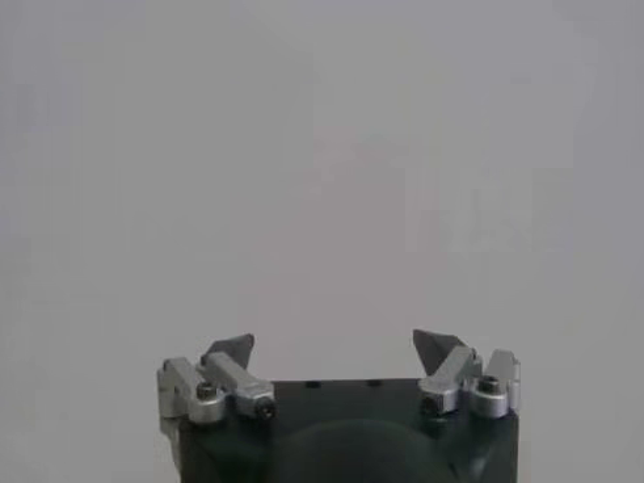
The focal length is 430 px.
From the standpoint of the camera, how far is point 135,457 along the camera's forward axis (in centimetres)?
47.4

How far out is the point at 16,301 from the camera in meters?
0.632

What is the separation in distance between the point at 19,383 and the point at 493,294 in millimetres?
605

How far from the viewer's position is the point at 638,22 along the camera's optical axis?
18.96 inches

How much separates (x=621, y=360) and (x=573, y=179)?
0.198 meters

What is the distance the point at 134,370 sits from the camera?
0.503 meters

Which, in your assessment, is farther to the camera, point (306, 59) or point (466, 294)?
point (306, 59)

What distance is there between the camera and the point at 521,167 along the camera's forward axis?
1.530ft

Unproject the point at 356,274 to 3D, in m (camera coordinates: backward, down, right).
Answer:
(-0.465, 0.036, 0.037)

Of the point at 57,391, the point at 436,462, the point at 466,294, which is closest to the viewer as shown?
the point at 436,462

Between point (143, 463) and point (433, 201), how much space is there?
1.404 feet

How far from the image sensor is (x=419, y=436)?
0.134 metres

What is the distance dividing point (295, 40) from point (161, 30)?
25.4 centimetres

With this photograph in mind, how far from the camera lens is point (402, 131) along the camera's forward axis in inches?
19.63

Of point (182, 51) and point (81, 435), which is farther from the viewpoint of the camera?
point (182, 51)

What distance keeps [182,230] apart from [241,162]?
0.113 meters

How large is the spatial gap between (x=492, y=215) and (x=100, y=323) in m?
0.486

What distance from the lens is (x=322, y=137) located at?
524mm

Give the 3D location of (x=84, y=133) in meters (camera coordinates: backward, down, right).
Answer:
(-0.692, -0.173, -0.380)

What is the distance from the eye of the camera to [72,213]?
65.4 cm

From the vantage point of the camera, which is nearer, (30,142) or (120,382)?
(120,382)

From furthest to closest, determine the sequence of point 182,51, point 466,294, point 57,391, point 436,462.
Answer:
point 182,51, point 57,391, point 466,294, point 436,462

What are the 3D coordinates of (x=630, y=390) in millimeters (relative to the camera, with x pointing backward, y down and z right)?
(-450, 158, 328)
